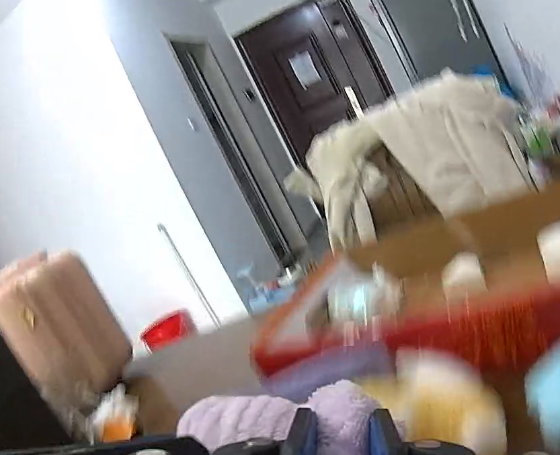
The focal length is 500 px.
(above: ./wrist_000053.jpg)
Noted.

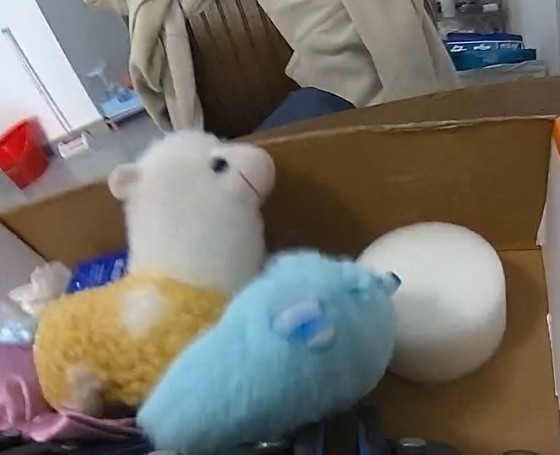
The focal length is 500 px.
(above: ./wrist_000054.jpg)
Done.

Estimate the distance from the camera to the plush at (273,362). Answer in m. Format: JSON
{"result_m": 0.11}
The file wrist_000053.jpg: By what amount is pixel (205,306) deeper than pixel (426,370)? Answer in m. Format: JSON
{"result_m": 2.84}
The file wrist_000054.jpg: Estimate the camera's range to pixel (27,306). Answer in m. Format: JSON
{"result_m": 0.25}
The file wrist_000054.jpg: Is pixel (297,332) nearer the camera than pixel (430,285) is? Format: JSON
{"result": true}
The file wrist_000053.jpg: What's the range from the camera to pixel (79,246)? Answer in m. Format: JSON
{"result_m": 3.23}
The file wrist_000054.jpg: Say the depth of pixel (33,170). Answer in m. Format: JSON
{"result_m": 2.63}
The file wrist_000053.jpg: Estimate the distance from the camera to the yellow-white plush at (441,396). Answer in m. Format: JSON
{"result_m": 0.24}
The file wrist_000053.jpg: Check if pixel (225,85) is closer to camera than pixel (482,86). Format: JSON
{"result": false}
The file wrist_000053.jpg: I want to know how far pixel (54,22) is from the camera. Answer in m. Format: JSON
{"result_m": 2.82}
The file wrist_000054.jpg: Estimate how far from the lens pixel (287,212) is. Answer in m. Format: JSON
{"result_m": 0.22}
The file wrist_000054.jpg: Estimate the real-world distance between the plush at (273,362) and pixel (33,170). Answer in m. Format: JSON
{"result_m": 2.92}
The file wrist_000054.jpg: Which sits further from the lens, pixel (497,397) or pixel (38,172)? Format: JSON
{"result": "pixel (38,172)"}
